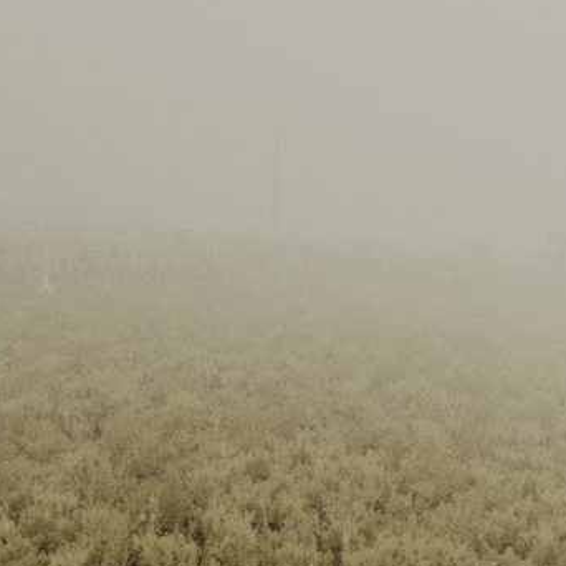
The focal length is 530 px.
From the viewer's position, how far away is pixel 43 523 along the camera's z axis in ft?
20.6

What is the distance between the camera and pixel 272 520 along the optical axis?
659 centimetres

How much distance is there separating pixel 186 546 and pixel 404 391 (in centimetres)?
622

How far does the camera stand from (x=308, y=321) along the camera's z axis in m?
16.5

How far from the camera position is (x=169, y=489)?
6.45 metres

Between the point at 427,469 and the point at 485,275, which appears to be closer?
the point at 427,469

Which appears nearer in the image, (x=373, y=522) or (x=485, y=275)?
(x=373, y=522)

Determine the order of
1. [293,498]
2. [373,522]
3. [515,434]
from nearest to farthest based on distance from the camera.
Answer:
[373,522]
[293,498]
[515,434]

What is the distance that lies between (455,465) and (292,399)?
3497 mm

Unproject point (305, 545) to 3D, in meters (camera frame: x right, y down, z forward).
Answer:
(0.26, 2.78, 5.49)

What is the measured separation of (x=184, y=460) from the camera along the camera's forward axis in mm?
6677

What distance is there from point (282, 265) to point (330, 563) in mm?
21668

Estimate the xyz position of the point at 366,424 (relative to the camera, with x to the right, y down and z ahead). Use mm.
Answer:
(1441, 2404, 8677)

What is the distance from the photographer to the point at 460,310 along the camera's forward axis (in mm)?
18838

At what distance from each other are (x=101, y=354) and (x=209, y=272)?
10.7 metres

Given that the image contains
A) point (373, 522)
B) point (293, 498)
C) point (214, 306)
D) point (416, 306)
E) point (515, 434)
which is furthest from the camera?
point (416, 306)

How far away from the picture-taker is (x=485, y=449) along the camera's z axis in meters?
8.16

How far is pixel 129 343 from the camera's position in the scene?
41.1 feet

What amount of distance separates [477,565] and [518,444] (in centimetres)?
397

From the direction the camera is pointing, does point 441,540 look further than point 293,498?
No

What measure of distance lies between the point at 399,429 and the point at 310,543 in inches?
116

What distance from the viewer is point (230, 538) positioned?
5652mm

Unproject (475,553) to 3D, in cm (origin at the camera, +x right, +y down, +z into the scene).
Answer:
(226, 319, 574)
